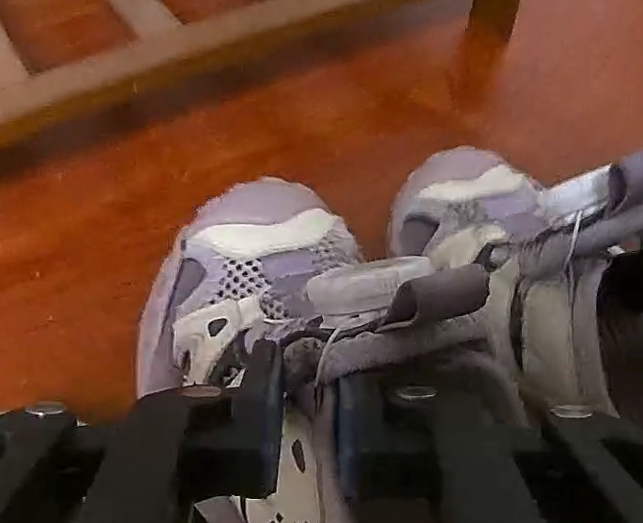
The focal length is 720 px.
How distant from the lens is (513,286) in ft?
0.609

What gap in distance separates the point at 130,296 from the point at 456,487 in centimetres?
20.7

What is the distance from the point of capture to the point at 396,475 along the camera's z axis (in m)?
0.095

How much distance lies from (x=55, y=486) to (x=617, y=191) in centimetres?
15.0

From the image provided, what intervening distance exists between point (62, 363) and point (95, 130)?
124 mm

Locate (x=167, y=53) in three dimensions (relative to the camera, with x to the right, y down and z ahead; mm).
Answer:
(-62, -83, 277)

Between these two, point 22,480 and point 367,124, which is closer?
point 22,480

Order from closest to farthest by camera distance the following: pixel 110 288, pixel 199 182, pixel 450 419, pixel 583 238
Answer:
pixel 450 419 < pixel 583 238 < pixel 110 288 < pixel 199 182

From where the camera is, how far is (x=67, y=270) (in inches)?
10.67

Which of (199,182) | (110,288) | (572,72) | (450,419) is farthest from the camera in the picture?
(572,72)

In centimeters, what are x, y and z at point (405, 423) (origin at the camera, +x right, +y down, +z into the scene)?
(1.2, 2.3, 10.1)

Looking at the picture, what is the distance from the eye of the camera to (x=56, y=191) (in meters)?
0.294

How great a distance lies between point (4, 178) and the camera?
0.297 m

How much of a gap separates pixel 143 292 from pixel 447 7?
26.0 centimetres

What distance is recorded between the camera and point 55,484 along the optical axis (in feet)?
0.274

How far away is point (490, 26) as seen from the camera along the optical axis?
39.5cm

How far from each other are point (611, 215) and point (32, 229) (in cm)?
22.1

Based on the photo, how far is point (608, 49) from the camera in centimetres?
39.7

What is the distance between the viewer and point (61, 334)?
0.829ft

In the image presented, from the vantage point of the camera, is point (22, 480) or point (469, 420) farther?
point (469, 420)

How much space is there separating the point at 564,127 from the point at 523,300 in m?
0.195

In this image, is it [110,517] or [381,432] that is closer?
[110,517]

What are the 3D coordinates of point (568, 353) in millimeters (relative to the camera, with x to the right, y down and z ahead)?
(62, 24, 174)
